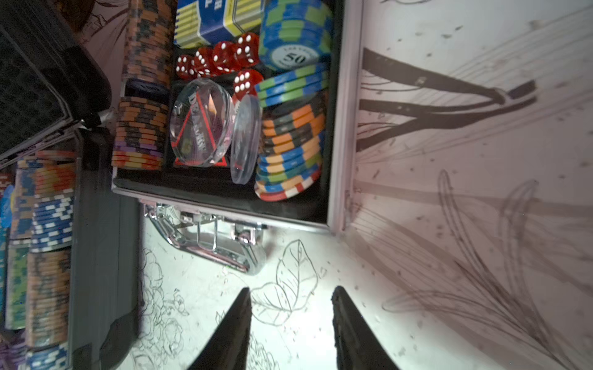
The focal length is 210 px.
Prompt: Say whether the spot at pixel 324,285 is located less than 30 cm from the camera that shot this. Reply YES or NO.
Response: YES

Prompt: Please compute the straight-line distance between the spot at pixel 460,109 and the spot at pixel 208,26.
Response: 16.8 cm

Prompt: Which lies at the greater depth: the spot at pixel 460,109 or the spot at pixel 203,89?
Response: The spot at pixel 203,89

Prompt: What distance is there between the spot at pixel 179,231 and the spot at pixel 199,193?
Response: 5.9 cm

Prompt: What's the depth of the spot at pixel 208,26 in this frame?
Response: 15.1 cm

Prompt: What's the distance to the spot at pixel 179,231 from the camera position?
Response: 17.0 cm

Prompt: In this picture, how far from the camera is the spot at pixel 199,193?
Response: 13.2 cm

